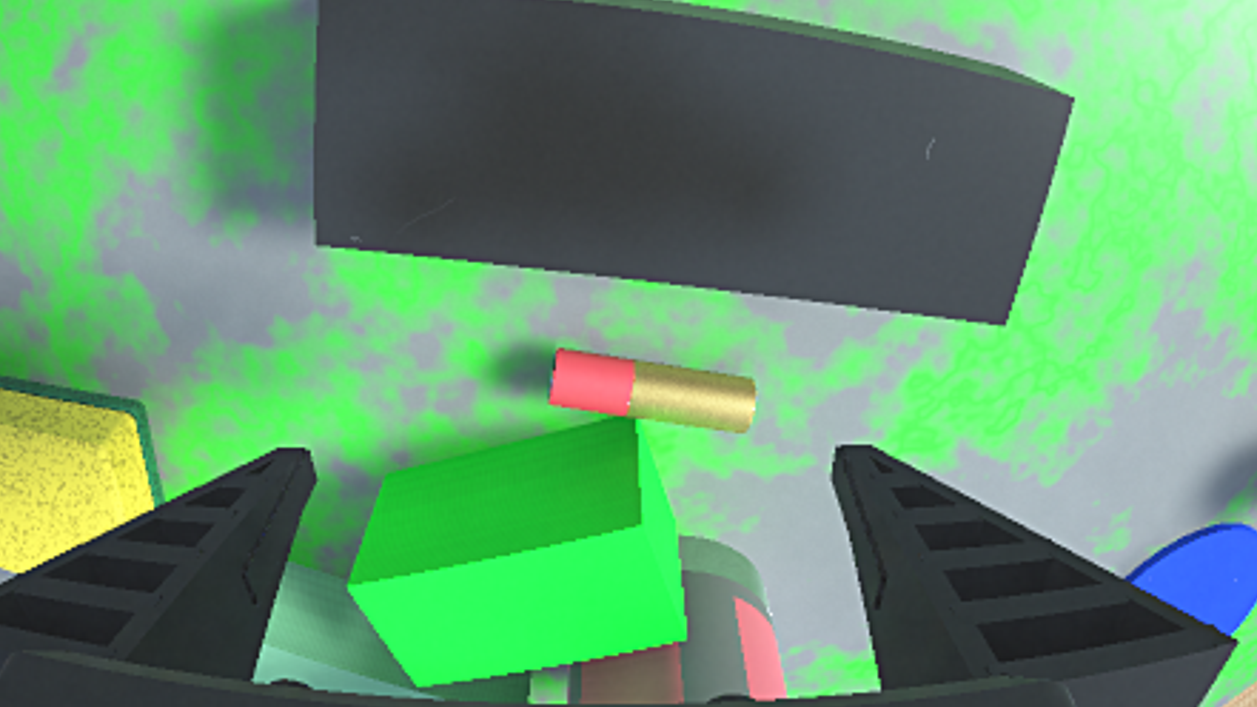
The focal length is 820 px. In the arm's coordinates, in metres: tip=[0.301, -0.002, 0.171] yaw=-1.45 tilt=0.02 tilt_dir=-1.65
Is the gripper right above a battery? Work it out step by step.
Battery: at (651, 391)
Going straight down, the gripper lands at: (582, 257)
Gap right in the picture ≈ 0.016 m
Gap up in the picture ≈ -0.029 m
Picture right, in the arm's axes = (cos(yaw), sin(yaw)) = (cos(-1.45), sin(-1.45)) = (0.121, -0.993)
Picture up, in the arm's axes = (-sin(yaw), cos(yaw)) = (0.993, 0.121)
Move = gap right · picture right + gap up · picture up = 0.016 · (0.121, -0.993) + (-0.029) · (0.993, 0.121) = (-0.027, -0.019) m
New position = tip + move = (0.301, -0.002) + (-0.027, -0.019) = (0.274, -0.021) m
Length of the move = √((-0.027)² + (-0.019)²) = 0.033 m
Lined up (within 0.02 m)? 0.033 ≥ 0.02, so no
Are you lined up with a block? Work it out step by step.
Block: at (674, 146)
Going straight down, the gripper lands at: (582, 257)
Gap right in the picture ≈ 0.019 m
Gap up in the picture ≈ 0.036 m
Picture right, in the arm's axes = (cos(yaw), sin(yaw)) = (cos(-1.45), sin(-1.45)) = (0.121, -0.993)
Picture up, in the arm's axes = (-sin(yaw), cos(yaw)) = (0.993, 0.121)
Move = gap right · picture right + gap up · picture up = 0.019 · (0.121, -0.993) + 0.036 · (0.993, 0.121) = (0.038, -0.015) m
New position = tip + move = (0.301, -0.002) + (0.038, -0.015) = (0.339, -0.017) m
Length of the move = √(0.038² + (-0.015)²) = 0.041 m
Lined up (within 0.02 m)? 0.041 ≥ 0.02, so no
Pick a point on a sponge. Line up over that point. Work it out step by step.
Sponge: at (15, 463)
Going straight down, the gripper lands at: (582, 257)
Gap right in the picture ≈ -0.167 m
Gap up in the picture ≈ -0.045 m
Picture right, in the arm's axes = (cos(yaw), sin(yaw)) = (cos(-1.45), sin(-1.45)) = (0.121, -0.993)
Picture up, in the arm's axes = (-sin(yaw), cos(yaw)) = (0.993, 0.121)
Move = gap right · picture right + gap up · picture up = -0.167 · (0.121, -0.993) + (-0.045) · (0.993, 0.121) = (-0.065, 0.160) m
New position = tip + move = (0.301, -0.002) + (-0.065, 0.160) = (0.236, 0.158) m
Length of the move = √((-0.065)² + 0.160²) = 0.173 m
Lined up to begin with (within 0.02 m)? 0.173 ≥ 0.02, so no
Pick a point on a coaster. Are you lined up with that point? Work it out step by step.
Coaster: at (1209, 574)
Going straight down, the gripper lands at: (582, 257)
Gap right in the picture ≈ 0.234 m
Gap up in the picture ≈ -0.129 m
Picture right, in the arm's axes = (cos(yaw), sin(yaw)) = (cos(-1.45), sin(-1.45)) = (0.121, -0.993)
Picture up, in the arm's axes = (-sin(yaw), cos(yaw)) = (0.993, 0.121)
Move = gap right · picture right + gap up · picture up = 0.234 · (0.121, -0.993) + (-0.129) · (0.993, 0.121) = (-0.100, -0.248) m
New position = tip + move = (0.301, -0.002) + (-0.100, -0.248) = (0.201, -0.250) m
Length of the move = √((-0.100)² + (-0.248)²) = 0.267 m
Lined up (within 0.02 m)? 0.267 ≥ 0.02, so no
